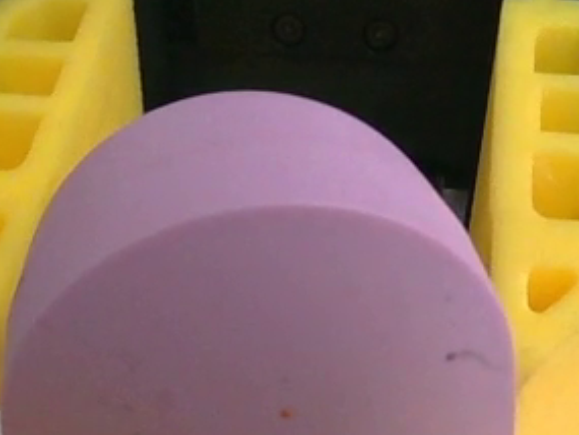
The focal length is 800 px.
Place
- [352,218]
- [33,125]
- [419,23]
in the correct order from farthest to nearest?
[419,23]
[33,125]
[352,218]

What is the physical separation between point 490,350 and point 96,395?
3.1cm

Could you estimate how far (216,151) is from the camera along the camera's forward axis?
0.207ft

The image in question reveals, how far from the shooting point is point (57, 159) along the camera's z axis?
3.76 inches

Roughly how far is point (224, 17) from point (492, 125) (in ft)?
0.20

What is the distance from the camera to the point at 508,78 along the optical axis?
10.0cm

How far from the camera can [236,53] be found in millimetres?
144

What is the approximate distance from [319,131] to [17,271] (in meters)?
0.04

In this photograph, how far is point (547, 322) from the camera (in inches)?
3.06

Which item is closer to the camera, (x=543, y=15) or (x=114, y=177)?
(x=114, y=177)

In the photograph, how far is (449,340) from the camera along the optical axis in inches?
2.42

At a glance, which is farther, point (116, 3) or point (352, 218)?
point (116, 3)

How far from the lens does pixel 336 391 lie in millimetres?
61

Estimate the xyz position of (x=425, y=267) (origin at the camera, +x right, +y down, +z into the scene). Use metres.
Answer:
(0.010, 0.004, 0.059)

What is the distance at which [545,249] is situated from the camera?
0.272ft

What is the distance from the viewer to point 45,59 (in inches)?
4.20

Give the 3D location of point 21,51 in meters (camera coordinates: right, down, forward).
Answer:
(-0.036, -0.022, 0.107)

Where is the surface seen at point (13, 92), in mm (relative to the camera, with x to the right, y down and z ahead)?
(-38, -17, 109)

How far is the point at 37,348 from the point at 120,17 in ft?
0.22

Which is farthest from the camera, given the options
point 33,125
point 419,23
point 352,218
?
point 419,23
